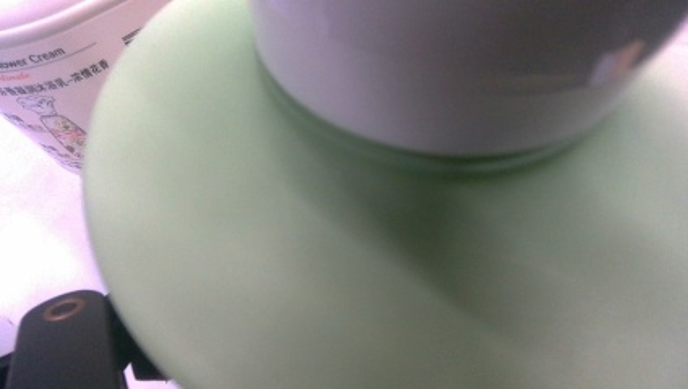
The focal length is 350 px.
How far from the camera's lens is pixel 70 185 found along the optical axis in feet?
0.827

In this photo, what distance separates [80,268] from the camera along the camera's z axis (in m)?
0.222

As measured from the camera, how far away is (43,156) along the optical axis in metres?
0.265

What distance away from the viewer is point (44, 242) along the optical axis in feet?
0.756

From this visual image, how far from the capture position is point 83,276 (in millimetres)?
219

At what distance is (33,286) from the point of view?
216 millimetres

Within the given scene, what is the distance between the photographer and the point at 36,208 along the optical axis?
0.243 m

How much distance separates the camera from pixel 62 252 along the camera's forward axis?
227 millimetres
